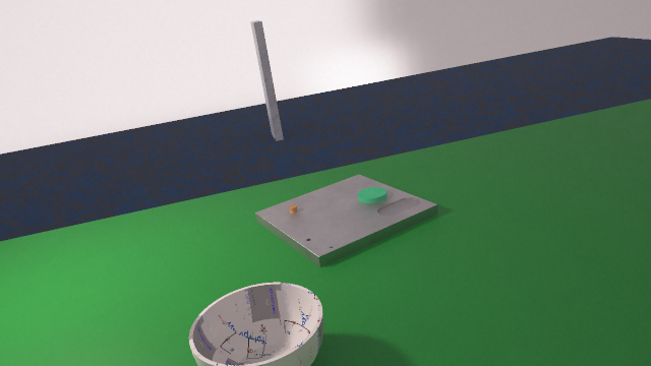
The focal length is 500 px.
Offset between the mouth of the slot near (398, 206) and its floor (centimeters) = 0.3
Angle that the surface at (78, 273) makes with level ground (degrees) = 0
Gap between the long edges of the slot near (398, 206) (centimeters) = 3.7
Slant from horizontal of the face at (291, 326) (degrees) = 51
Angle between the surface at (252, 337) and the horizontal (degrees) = 46
